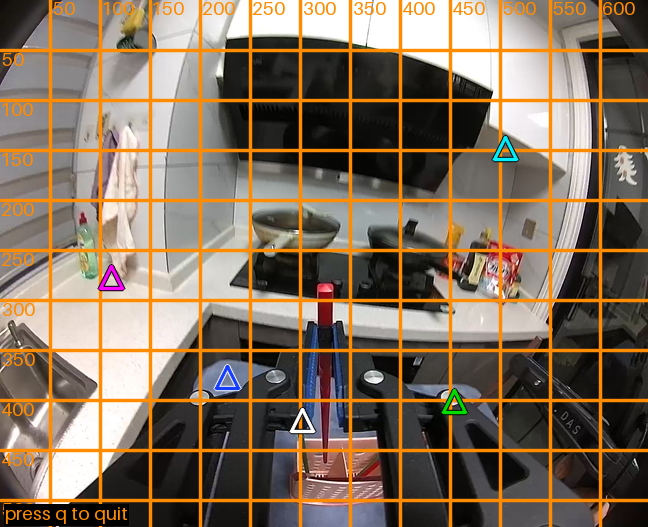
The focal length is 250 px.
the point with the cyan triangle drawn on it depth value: 0.798 m.
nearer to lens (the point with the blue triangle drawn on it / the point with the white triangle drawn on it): The point with the white triangle drawn on it.
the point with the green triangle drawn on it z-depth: 0.060 m.
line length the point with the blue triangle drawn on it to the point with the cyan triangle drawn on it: 1.304 m.
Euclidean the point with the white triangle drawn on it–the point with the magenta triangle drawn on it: 0.897 m.
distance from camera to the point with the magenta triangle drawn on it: 0.608 m.
